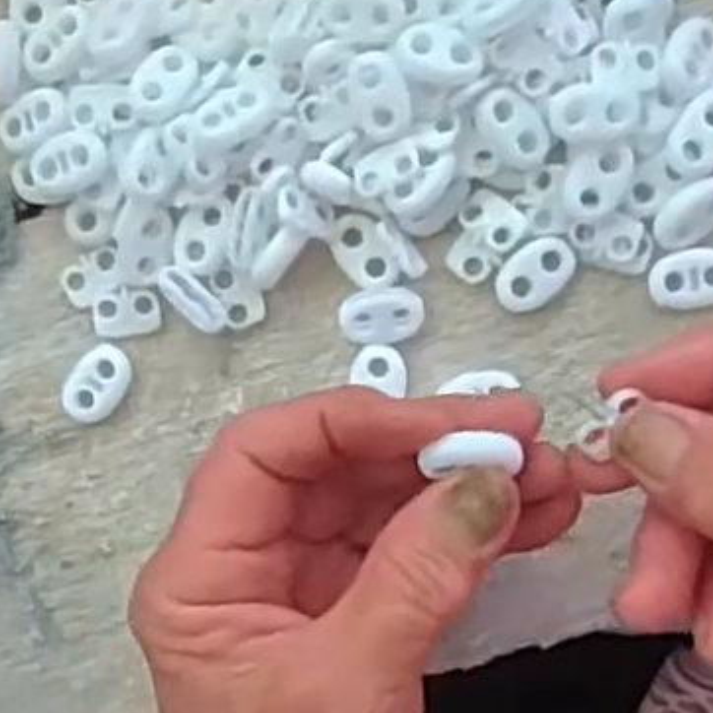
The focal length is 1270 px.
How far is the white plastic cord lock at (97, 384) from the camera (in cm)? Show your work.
Edges: (124, 350), (71, 420)
True size ≈ 2.4 cm
Size in the image = sqrt((124 - 71)^2 + (420 - 350)^2) = 88 px
Depth = focal length * true size / size in the image = 1270 * 2.4 / 88 = 34.6 cm
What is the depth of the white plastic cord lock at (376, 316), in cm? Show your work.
Edges: (338, 315), (425, 315)
True size ≈ 2.3 cm
Size in the image = 425 - 338 = 87 px
Depth = focal length * true size / size in the image = 1270 * 2.3 / 87 = 33.6 cm
